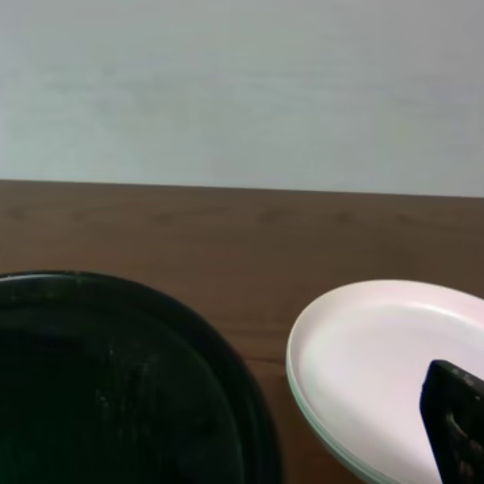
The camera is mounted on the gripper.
- How far is the black tray at (110, 285) in front of your fingers, counting only the direction they point?
- around 26.5 cm
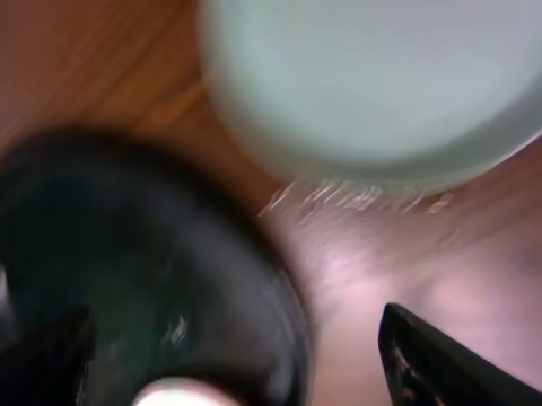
- How far is the tray at (132, 259) in front of your fingers, counting only the direction they point?
- around 19.2 cm
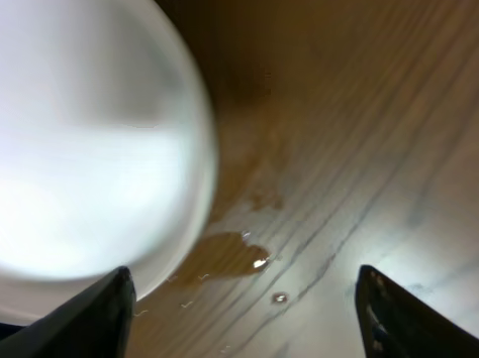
- How far is the top plate at (52, 155) in front of your fingers, counting only the direction they point?
- around 9.5 cm
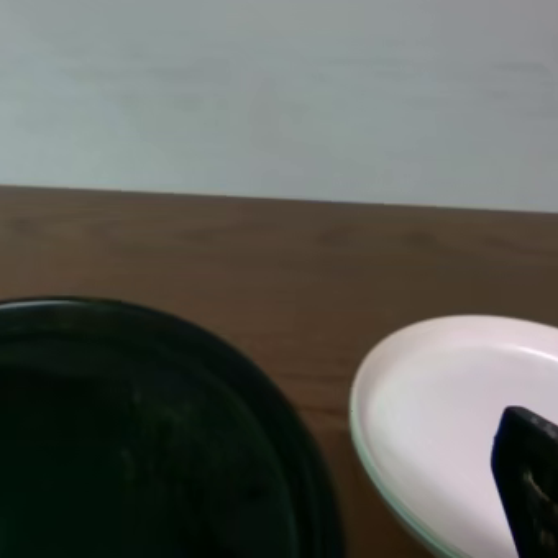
- How far is the tray at (112, 427) in front of your fingers, counting only the direction they point?
- around 17.9 cm
